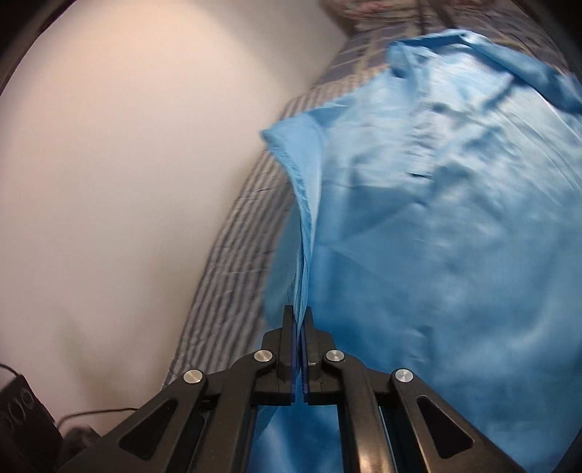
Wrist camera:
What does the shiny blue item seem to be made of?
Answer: Smooth, shiny fabric
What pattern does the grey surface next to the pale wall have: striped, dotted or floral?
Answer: Striped
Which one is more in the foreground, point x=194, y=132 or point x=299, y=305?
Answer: point x=299, y=305
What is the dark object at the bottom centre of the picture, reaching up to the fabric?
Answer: A black gripper
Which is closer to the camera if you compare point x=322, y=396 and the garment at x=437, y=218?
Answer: point x=322, y=396
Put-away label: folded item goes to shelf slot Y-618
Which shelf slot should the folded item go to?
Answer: Slot Y-618
